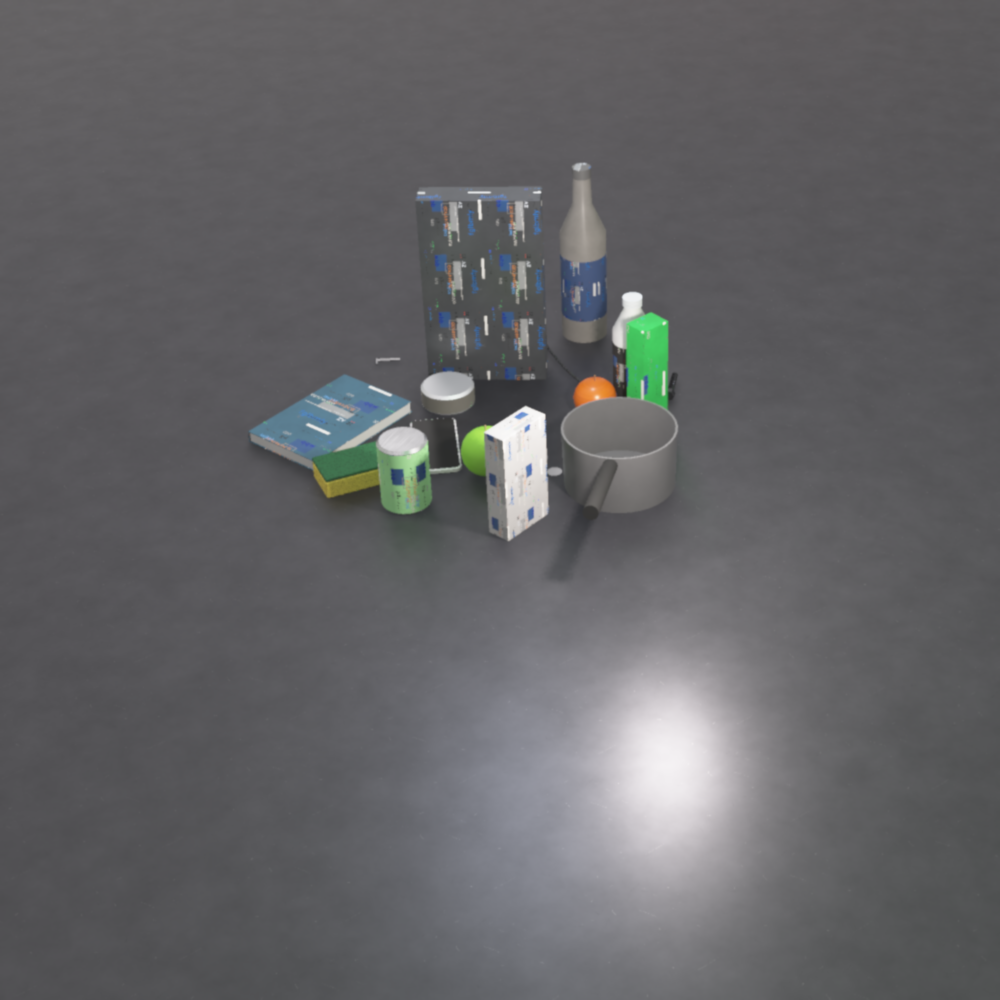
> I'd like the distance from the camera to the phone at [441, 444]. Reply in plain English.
2.80 m, roughly.
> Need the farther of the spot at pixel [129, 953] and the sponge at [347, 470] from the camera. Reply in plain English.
The sponge at [347, 470], by depth.
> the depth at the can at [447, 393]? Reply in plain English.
It's 2.87 m away.
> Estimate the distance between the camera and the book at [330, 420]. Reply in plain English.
The camera is 2.85 m from the book at [330, 420].
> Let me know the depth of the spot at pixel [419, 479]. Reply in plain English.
Looks like 2.63 m.
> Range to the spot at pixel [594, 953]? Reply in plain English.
The spot at pixel [594, 953] sits about 1.96 m away.
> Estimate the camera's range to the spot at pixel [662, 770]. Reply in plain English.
Depth: 2.19 m.
